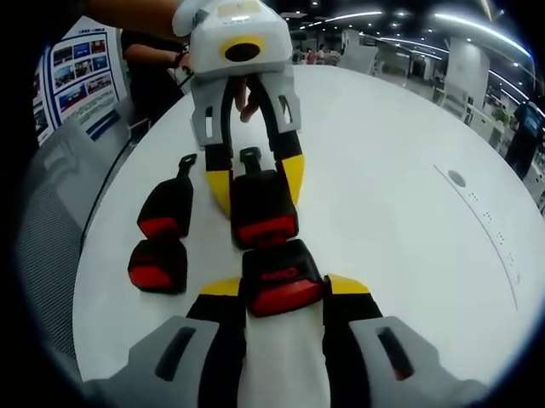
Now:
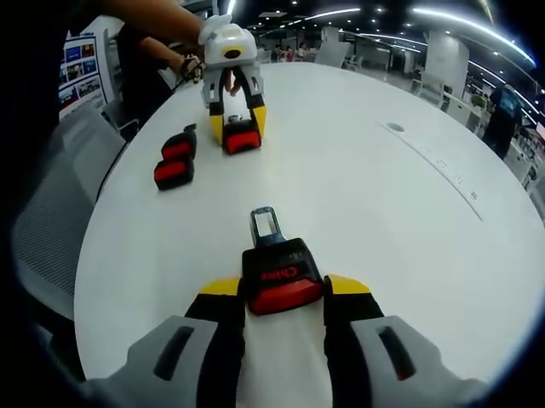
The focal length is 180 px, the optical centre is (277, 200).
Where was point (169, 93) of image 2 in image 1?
[180, 95]
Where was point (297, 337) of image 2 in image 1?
moved
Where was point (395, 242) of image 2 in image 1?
out of view
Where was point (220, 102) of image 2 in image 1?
[224, 142]
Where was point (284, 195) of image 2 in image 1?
hidden
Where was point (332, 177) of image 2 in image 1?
[401, 295]
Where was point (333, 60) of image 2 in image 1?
[359, 65]
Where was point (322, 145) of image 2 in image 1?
[386, 222]
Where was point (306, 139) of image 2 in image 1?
[362, 207]
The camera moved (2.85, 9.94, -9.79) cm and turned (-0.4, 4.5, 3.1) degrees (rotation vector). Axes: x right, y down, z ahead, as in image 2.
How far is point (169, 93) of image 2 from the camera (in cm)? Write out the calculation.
Same point in image 1: (180, 95)
Lens distortion: too large to triangulate
Depth by eye ≈ 84.9 cm
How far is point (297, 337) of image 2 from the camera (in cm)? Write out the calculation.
Same point in image 1: it moved, so can't triangulate
Depth by eye ≈ 9.9 cm
